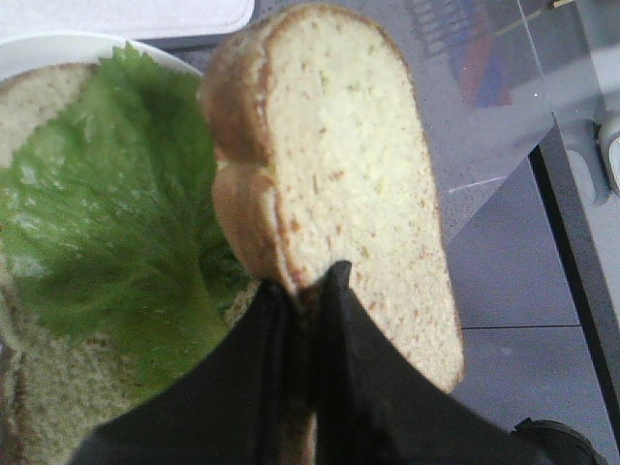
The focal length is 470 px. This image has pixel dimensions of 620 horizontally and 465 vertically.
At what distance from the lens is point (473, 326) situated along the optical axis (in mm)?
1064

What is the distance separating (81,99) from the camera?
0.18 meters

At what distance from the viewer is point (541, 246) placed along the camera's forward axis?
913mm

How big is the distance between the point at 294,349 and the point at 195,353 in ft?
0.25

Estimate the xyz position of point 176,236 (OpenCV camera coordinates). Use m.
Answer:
(-0.051, 0.010, 0.180)

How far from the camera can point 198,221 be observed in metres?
0.19

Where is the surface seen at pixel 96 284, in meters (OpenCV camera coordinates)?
(-0.072, 0.024, 0.160)

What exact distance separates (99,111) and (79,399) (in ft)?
0.33

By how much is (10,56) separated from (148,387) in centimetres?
12.5

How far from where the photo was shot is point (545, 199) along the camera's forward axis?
2.904ft

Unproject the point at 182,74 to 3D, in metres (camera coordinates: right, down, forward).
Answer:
(-0.057, -0.061, 0.212)

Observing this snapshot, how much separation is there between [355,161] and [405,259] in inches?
1.62

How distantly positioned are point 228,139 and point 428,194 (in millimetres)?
85

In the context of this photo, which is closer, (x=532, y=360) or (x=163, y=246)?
(x=163, y=246)

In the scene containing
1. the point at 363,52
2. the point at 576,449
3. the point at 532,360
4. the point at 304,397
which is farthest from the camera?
the point at 532,360

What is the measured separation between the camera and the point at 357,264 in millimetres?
133

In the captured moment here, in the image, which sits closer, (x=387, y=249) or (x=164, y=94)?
(x=387, y=249)

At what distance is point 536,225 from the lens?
898 mm

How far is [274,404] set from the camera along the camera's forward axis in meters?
0.08

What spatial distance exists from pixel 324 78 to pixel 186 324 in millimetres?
102

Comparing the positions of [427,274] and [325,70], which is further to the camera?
[427,274]

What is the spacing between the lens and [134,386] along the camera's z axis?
16.7cm

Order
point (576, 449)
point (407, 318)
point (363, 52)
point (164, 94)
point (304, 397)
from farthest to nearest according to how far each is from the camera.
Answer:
1. point (576, 449)
2. point (164, 94)
3. point (407, 318)
4. point (363, 52)
5. point (304, 397)
